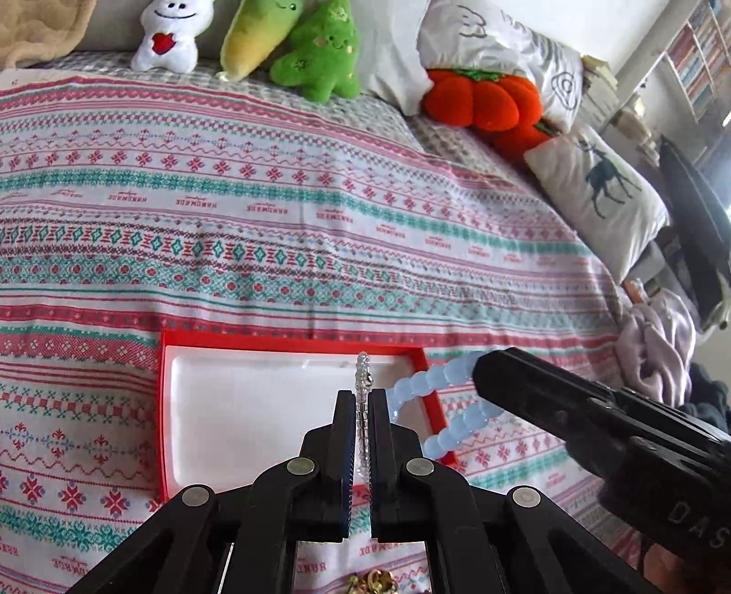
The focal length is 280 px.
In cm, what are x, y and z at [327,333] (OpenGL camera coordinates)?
(-2.7, -2.4, -22.2)

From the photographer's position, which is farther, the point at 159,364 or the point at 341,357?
the point at 341,357

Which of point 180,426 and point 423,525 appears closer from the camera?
point 423,525

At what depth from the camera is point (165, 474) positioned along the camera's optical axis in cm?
11.0

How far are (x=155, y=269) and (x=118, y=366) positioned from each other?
76 mm

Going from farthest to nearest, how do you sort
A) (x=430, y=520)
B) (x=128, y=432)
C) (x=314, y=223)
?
1. (x=314, y=223)
2. (x=128, y=432)
3. (x=430, y=520)

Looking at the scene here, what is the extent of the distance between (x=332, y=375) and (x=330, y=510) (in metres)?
0.132

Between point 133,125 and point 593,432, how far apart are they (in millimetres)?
413

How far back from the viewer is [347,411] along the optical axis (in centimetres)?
10.1

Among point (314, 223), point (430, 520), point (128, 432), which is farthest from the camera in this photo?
point (314, 223)

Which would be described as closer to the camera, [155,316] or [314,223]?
[155,316]

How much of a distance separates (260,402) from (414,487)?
120 millimetres

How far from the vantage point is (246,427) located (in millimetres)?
149

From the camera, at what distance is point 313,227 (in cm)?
25.5

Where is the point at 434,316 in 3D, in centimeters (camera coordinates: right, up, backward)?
(6.7, -1.4, -27.4)

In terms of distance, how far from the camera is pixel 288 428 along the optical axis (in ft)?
0.528

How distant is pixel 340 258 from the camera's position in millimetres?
255

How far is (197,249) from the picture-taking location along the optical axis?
20.4cm

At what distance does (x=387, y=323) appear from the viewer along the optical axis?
9.78 inches

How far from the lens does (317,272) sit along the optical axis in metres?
0.240

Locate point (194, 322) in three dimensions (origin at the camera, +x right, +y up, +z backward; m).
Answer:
(-0.115, -0.014, -0.182)

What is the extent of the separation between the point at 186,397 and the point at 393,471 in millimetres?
126

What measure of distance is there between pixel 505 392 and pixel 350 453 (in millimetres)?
59
